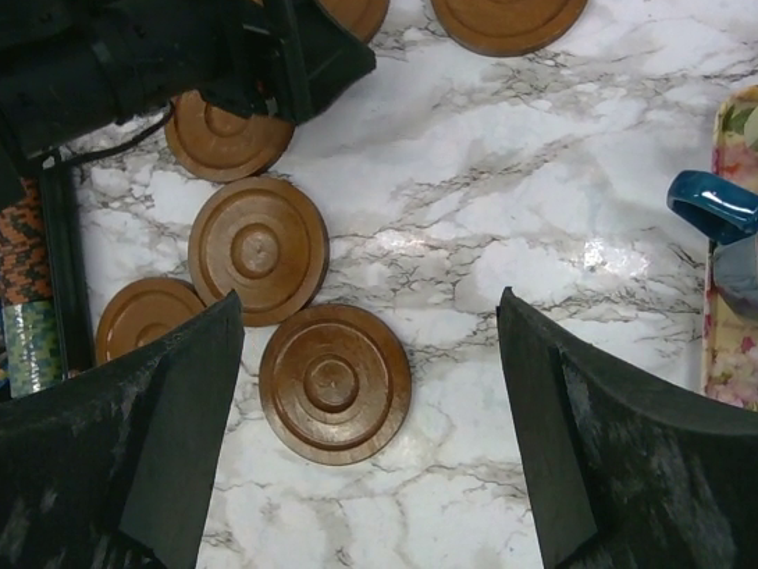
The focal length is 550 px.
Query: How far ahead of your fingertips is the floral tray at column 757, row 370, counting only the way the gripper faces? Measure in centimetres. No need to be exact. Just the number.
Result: 6
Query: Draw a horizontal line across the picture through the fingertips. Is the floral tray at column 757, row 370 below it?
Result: yes
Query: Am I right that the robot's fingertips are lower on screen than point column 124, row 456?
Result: no
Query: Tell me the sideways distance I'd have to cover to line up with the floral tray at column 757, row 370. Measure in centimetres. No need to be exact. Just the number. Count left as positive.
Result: -22
